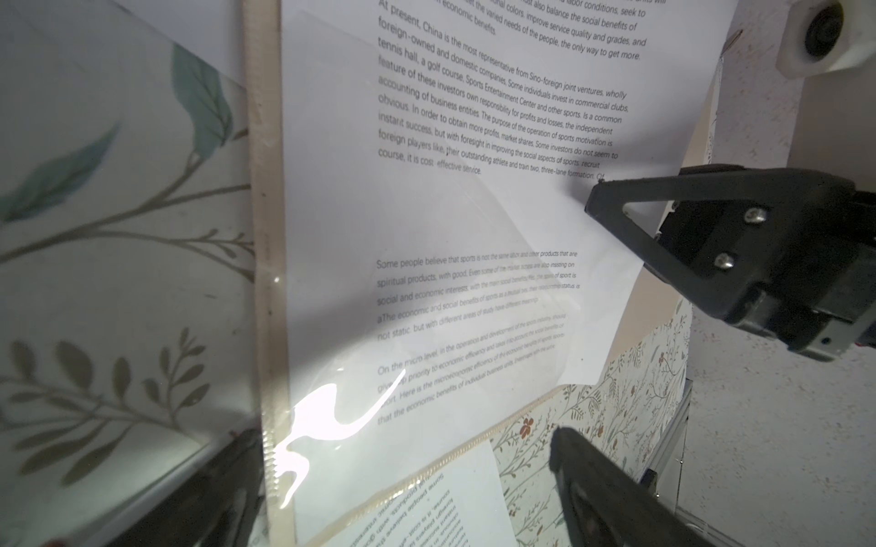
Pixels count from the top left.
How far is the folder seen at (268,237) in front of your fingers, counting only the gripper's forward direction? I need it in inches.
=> Close to 1 inch.
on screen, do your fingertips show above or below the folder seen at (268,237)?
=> In the picture, the fingertips are below the folder seen at (268,237).
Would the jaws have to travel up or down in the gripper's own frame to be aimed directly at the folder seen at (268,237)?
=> In the tool frame, pointing straight at the folder seen at (268,237) requires the gripper to move up.
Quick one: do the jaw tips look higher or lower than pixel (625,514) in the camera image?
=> The jaw tips are higher in the camera image.
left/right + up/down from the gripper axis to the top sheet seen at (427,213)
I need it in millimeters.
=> Move 7 millimeters to the right and 51 millimeters up.
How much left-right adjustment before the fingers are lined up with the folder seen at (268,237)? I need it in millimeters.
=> It comes to 41 millimeters to the left.
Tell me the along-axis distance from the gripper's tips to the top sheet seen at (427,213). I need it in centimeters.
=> Around 6 centimeters forward.
